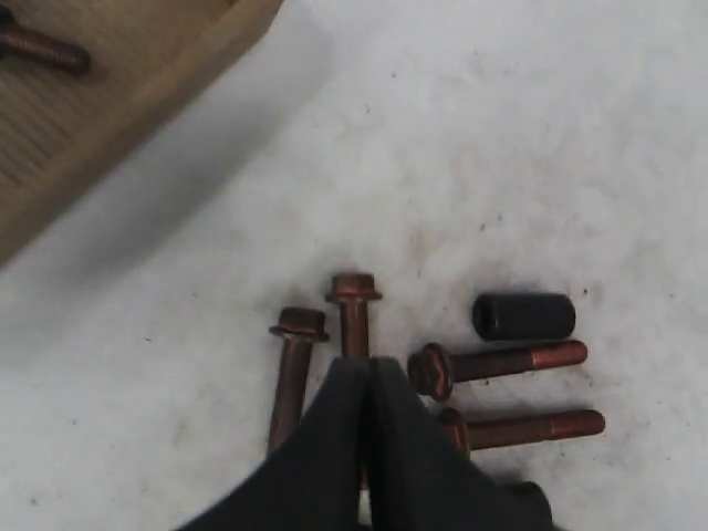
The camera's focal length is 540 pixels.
> Estimate depth: the spot at 472,476.
Depth: 2.9 inches.
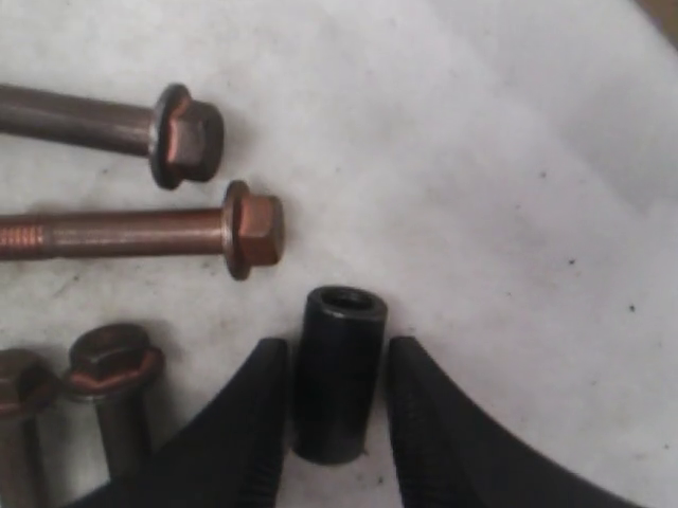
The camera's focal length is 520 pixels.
> Estimate depth: the spot at 47,120.
Depth: 4.0 inches.
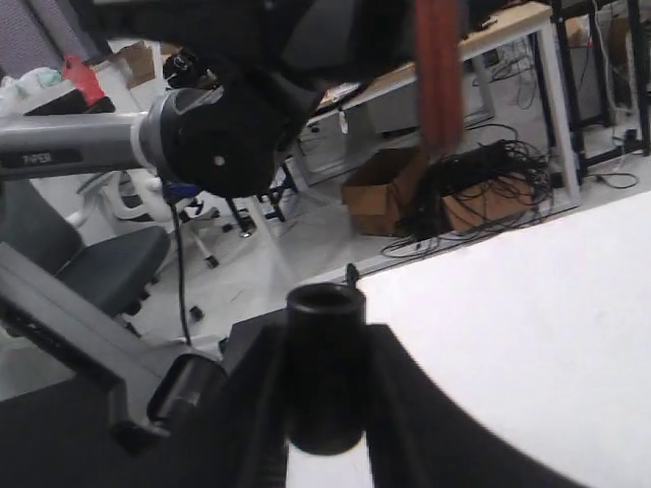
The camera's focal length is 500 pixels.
> Estimate depth: the spot at 164,452.
Depth: 2.6 inches.
